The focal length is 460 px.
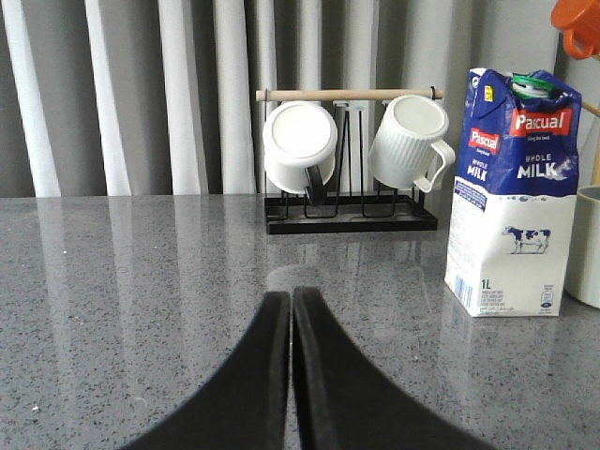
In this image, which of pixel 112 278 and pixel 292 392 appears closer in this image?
pixel 292 392

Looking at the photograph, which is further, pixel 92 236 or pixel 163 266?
pixel 92 236

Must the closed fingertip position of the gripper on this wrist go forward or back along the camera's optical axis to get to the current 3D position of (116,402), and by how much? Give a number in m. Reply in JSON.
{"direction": "forward", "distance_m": 0.177}

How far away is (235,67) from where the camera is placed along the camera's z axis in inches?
27.96

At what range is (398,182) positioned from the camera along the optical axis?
23.30 inches

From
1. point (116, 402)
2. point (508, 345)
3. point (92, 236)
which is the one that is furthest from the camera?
point (92, 236)

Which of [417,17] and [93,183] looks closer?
[417,17]

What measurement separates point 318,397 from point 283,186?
1.655 ft

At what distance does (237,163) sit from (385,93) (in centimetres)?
27.6

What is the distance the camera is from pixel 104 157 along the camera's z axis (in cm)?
75.5

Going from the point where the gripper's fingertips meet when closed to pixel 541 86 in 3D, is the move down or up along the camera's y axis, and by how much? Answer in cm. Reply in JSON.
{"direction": "up", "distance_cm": 12.2}

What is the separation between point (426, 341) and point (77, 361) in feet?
0.84

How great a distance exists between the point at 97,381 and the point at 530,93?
0.37m

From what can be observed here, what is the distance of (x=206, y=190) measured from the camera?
785 millimetres

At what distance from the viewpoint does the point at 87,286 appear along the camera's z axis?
450mm

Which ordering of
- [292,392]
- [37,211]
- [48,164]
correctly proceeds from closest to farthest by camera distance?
[292,392] → [37,211] → [48,164]

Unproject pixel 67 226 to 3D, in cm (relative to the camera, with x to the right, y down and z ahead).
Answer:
(-30.9, 2.7, 62.0)

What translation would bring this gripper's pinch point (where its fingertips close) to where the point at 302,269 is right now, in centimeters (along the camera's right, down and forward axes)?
(0.3, 3.3, 36.7)

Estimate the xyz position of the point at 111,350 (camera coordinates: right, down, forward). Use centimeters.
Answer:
(-14.1, 10.7, 34.7)

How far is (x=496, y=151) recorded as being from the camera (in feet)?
1.17

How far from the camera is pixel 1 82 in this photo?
2.401 feet

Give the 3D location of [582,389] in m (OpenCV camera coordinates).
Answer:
(0.184, 0.119, 0.303)

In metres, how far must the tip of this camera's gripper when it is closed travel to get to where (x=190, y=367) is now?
0.24

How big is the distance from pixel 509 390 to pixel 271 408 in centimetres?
29.0

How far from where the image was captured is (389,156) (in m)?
0.57

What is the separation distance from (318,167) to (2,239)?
397 millimetres

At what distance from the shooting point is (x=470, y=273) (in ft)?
1.28
